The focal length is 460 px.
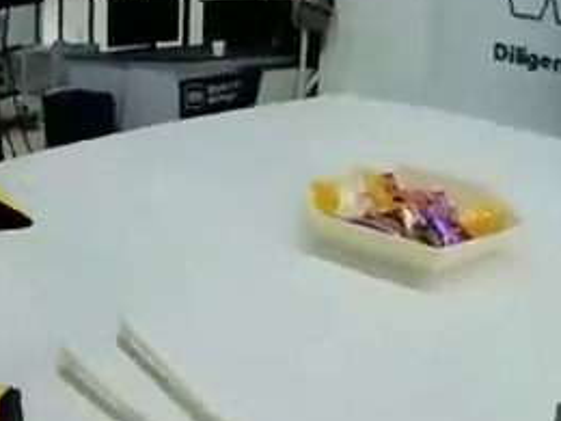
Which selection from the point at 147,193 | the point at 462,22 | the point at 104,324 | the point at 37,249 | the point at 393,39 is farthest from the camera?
the point at 393,39

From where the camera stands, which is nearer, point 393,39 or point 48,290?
point 48,290

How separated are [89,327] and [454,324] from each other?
9.96 inches

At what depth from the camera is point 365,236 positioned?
1.187 ft

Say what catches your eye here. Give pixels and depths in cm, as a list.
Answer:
- container (406, 223): 38.7 cm

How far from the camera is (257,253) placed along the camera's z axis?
391mm

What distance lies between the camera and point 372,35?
2.643 metres

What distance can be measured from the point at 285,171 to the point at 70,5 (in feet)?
15.726

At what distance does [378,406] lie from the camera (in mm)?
231

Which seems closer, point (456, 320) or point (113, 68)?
point (456, 320)

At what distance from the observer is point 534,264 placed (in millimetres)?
386

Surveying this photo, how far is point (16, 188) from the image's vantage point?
0.498 metres

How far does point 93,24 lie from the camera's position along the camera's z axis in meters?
4.114

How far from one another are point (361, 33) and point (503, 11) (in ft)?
3.045

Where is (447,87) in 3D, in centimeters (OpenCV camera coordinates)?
(96.9, -70.5, 244.0)

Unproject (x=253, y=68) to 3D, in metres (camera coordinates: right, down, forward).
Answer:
(-0.151, -0.798, 2.465)

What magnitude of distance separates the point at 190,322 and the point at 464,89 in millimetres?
2470

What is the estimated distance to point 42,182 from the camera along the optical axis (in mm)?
526
